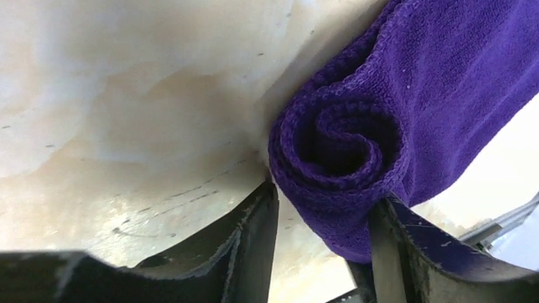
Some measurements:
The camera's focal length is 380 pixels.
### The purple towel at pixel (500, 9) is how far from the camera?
16.0 cm.

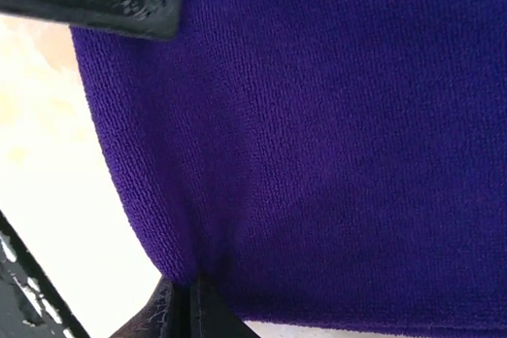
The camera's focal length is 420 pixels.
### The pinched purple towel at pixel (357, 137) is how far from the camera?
11.5 cm.

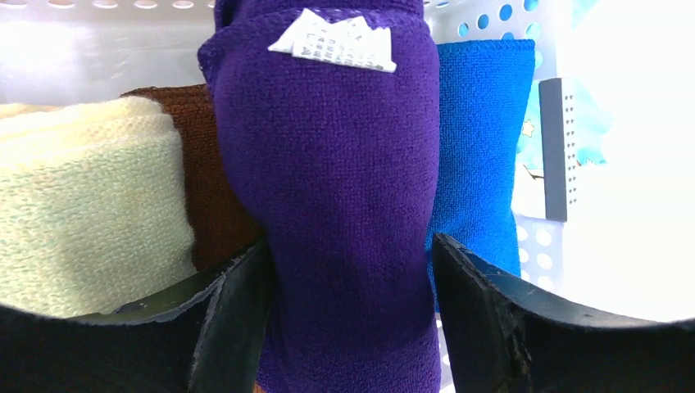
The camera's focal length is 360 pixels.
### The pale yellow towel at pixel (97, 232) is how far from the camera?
8.4 cm.

